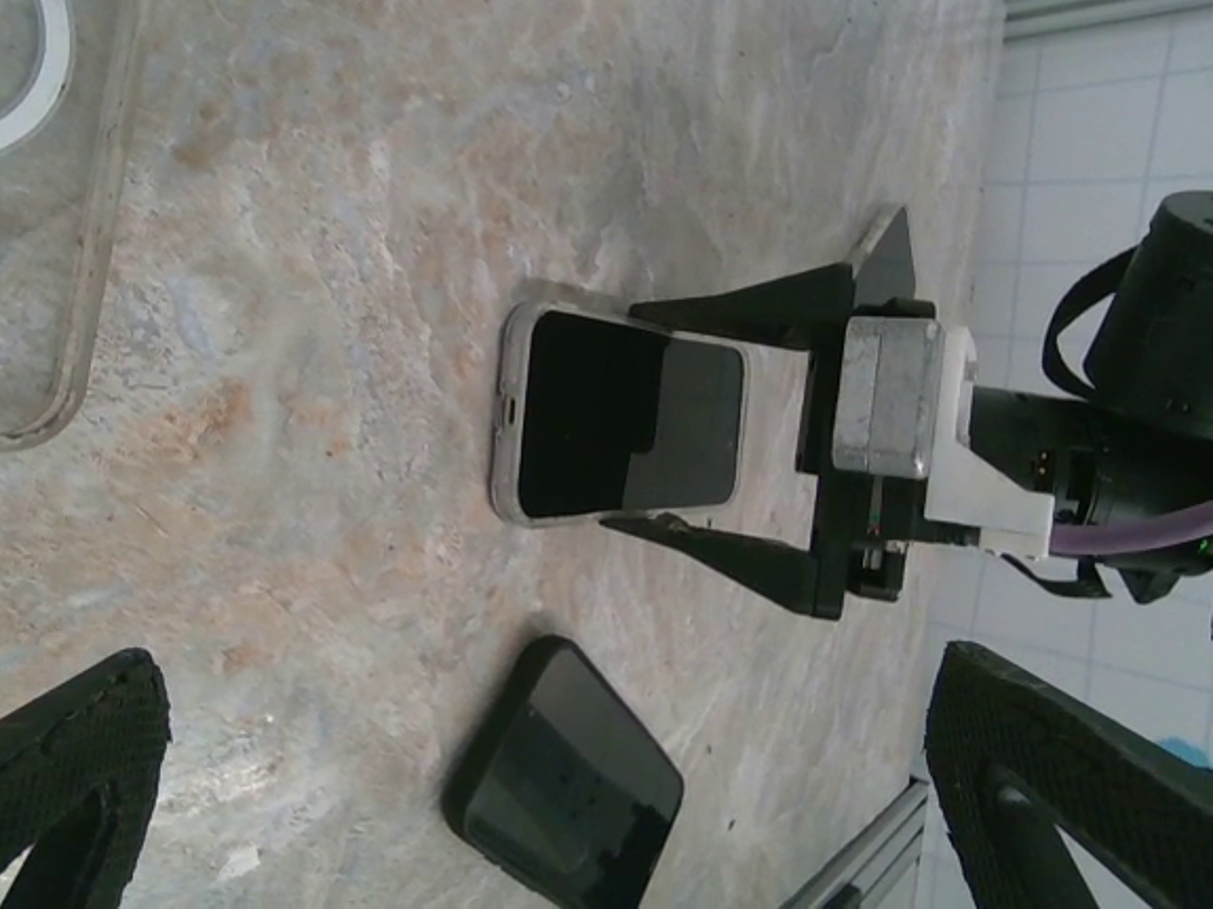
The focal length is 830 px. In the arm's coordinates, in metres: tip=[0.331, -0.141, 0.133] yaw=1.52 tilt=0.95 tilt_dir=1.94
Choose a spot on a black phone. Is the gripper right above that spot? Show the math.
Black phone: at (564, 802)
Where the gripper would land: (80, 516)
Error right in the image ≈ 0.154 m
Error up in the image ≈ -0.141 m
Image right, in the arm's axes = (cos(yaw), sin(yaw)) = (cos(1.52), sin(1.52)) = (0.051, 0.999)
Image up, in the arm's axes = (-sin(yaw), cos(yaw)) = (-0.999, 0.051)
Move = error right · image right + error up · image up = 0.154 · (0.051, 0.999) + (-0.141) · (-0.999, 0.051) = (0.149, 0.147) m
Goal = tip + move = (0.331, -0.141) + (0.149, 0.147) = (0.480, 0.006) m
Length of the move = √(0.149² + 0.147²) = 0.209 m
Lined up (within 0.02 m)? 0.209 ≥ 0.02, so no
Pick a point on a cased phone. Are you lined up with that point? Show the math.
Cased phone: at (623, 414)
Where the gripper would land: (80, 516)
Error right in the image ≈ 0.186 m
Error up in the image ≈ 0.000 m
Image right, in the arm's axes = (cos(yaw), sin(yaw)) = (cos(1.52), sin(1.52)) = (0.051, 0.999)
Image up, in the arm's axes = (-sin(yaw), cos(yaw)) = (-0.999, 0.051)
Move = error right · image right + error up · image up = 0.186 · (0.051, 0.999) + 0.000 · (-0.999, 0.051) = (0.009, 0.186) m
Goal = tip + move = (0.331, -0.141) + (0.009, 0.186) = (0.340, 0.045) m
Length of the move = √(0.009² + 0.186²) = 0.186 m
Lined up (within 0.02 m)? 0.186 ≥ 0.02, so no
